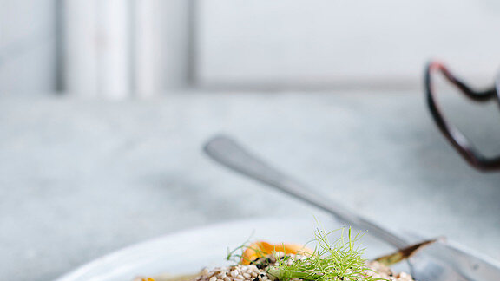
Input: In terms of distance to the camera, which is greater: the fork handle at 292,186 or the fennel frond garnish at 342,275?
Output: fork handle
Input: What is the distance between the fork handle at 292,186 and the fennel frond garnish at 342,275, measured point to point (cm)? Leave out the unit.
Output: 12.6
